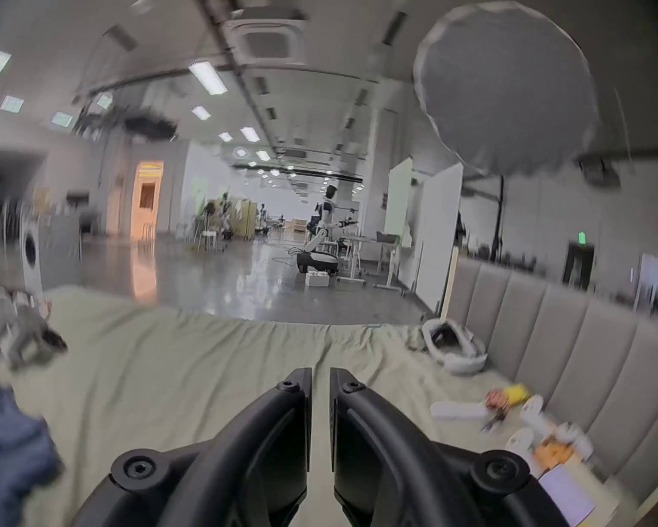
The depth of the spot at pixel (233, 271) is 378 cm.
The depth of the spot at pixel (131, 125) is 425 cm.
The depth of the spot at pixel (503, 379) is 61 cm.
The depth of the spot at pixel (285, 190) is 666 cm.
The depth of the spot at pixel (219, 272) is 361 cm.
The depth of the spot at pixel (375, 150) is 550 cm.
